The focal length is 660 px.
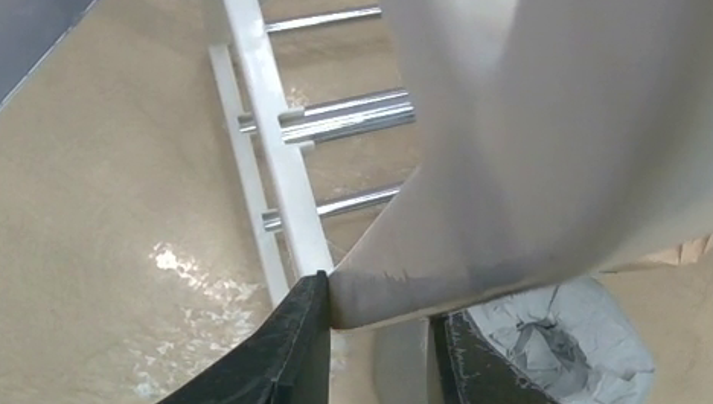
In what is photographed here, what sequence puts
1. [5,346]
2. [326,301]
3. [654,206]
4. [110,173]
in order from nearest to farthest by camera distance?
[654,206]
[326,301]
[5,346]
[110,173]

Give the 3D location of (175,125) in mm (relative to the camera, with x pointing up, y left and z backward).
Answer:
(46, 107, -405)

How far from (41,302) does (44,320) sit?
0.010m

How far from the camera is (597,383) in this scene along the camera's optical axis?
0.286 metres

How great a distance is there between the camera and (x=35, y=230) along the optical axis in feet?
1.247

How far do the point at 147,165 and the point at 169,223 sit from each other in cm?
3.7

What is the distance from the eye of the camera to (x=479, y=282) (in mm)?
88

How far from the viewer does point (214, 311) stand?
38.5cm

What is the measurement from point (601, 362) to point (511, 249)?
0.786 ft

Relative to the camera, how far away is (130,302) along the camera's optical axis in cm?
37.9

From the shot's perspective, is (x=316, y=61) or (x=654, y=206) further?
(x=316, y=61)

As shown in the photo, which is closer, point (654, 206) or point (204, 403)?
point (654, 206)

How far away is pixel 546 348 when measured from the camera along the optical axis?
11.34 inches

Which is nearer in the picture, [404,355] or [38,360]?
[404,355]

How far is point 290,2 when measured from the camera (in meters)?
0.433

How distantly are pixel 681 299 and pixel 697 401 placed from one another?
67 mm

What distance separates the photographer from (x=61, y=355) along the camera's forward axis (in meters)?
0.368

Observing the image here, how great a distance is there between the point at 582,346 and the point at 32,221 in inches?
11.80

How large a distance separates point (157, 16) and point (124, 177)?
0.345 feet

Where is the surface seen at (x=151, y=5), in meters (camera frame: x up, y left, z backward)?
(0.123, 0.127, -0.419)

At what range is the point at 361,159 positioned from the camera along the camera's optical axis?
0.418 m

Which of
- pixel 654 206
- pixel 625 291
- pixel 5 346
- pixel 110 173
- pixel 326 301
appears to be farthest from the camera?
pixel 625 291

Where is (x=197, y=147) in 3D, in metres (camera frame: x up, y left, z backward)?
(0.033, 0.094, -0.404)
